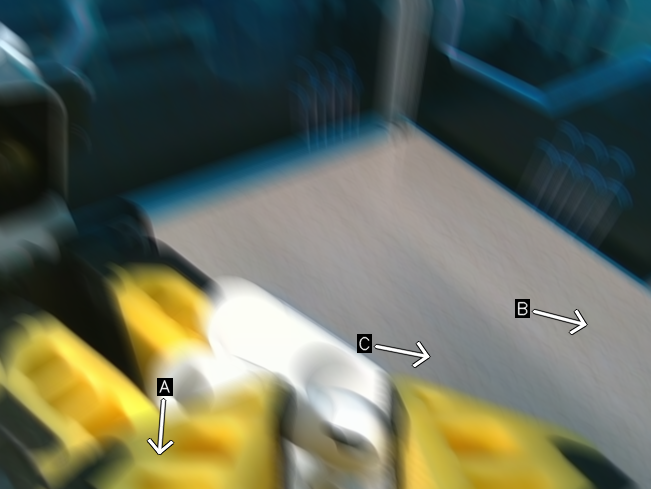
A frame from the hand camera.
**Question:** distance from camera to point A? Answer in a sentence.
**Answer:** Point A has a depth from the camera of 6.3 cm.

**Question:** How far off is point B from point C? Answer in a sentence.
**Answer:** The actual distance between point C and point B is close to 20.6 cm.

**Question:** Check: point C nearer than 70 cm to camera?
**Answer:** Yes

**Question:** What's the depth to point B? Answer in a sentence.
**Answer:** Judging by eye, point B is 50.7 cm from the camera.

